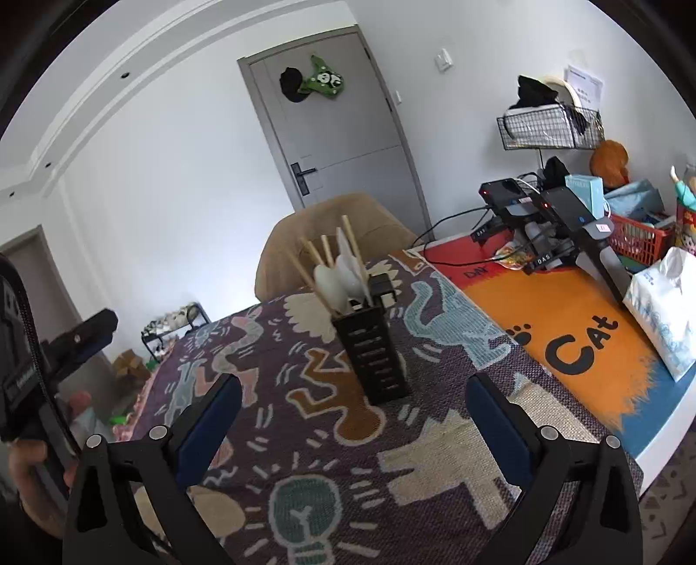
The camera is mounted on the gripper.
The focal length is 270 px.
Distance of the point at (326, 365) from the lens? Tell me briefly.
37.2 cm.
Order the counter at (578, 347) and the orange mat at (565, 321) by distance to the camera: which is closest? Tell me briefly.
The counter is the nearer one.
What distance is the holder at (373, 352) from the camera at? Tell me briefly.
Maybe 25.1 cm.
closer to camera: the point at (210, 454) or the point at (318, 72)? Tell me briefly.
Going with the point at (210, 454).
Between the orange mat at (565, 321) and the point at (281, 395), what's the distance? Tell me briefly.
Straight line: 40.2 cm.
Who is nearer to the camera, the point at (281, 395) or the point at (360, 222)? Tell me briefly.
That would be the point at (281, 395).
